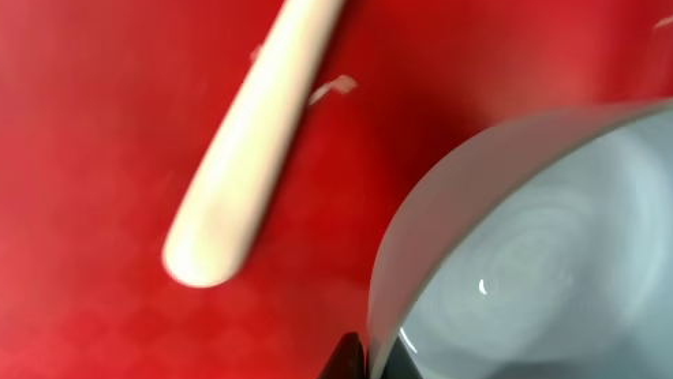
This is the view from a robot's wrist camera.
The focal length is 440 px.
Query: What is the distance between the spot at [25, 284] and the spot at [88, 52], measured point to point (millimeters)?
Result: 67 mm
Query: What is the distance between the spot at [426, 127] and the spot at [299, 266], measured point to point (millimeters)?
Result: 61 mm
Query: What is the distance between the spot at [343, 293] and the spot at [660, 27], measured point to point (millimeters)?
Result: 150 mm
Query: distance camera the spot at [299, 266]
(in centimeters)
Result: 14.6 cm
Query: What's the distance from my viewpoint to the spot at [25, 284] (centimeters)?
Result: 12.9 cm
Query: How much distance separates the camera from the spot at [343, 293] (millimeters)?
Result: 152 mm
